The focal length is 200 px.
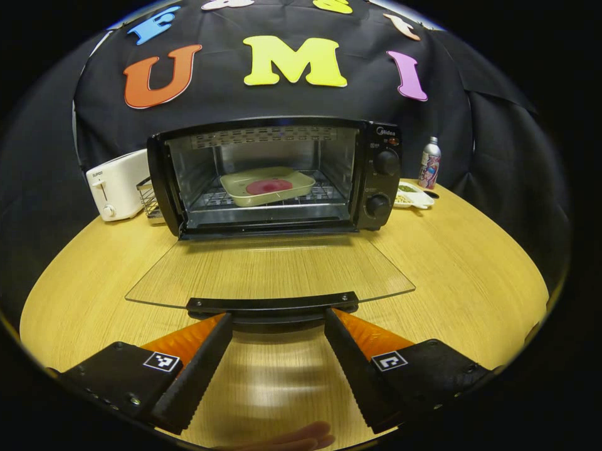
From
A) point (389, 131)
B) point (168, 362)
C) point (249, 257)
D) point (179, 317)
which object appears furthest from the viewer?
point (249, 257)

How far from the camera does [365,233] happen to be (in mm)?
316

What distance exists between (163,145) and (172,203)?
93 mm

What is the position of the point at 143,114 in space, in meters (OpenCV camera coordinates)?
(-0.509, -0.437, 0.411)

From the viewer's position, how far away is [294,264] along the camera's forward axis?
251 millimetres

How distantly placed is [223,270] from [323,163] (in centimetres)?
30.4

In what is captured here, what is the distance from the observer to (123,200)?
317 mm

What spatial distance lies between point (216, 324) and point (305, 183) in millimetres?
275

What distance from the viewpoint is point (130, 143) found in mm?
455

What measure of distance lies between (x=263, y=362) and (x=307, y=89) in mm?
716

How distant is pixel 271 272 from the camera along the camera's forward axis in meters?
0.239

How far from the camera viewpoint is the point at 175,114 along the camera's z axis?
0.452m

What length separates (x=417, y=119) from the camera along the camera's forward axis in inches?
22.32

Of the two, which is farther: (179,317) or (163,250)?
(163,250)

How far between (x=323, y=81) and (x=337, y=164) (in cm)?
44.2

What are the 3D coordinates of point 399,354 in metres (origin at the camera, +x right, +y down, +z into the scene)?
(0.049, 0.068, 0.067)

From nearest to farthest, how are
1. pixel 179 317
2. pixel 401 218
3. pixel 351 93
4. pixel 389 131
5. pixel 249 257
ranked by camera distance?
pixel 179 317 → pixel 389 131 → pixel 249 257 → pixel 401 218 → pixel 351 93

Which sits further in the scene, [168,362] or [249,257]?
[249,257]

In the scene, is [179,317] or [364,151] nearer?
[179,317]

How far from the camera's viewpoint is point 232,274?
0.232m

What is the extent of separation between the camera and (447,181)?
0.612 metres

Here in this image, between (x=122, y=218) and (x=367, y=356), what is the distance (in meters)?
0.527

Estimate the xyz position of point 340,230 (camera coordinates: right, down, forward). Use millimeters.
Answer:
(58, 8, 289)
